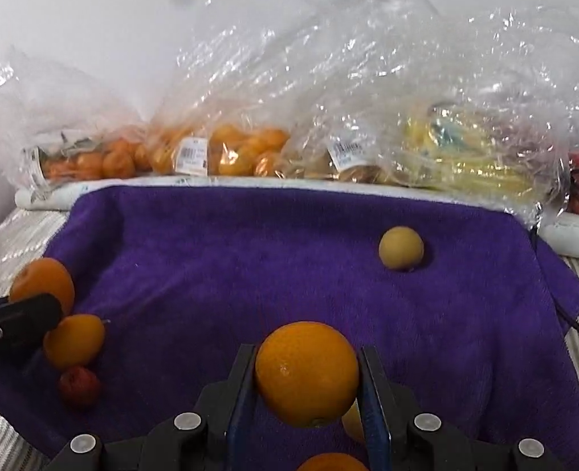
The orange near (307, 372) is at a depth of 9.5 centimeters.
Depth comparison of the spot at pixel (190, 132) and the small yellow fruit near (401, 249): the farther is the spot at pixel (190, 132).
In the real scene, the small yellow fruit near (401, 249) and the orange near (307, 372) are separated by 12.9 centimeters, point to point.
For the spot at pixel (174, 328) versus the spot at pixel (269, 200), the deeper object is the spot at pixel (269, 200).
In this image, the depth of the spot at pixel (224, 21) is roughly 29.8 centimeters.
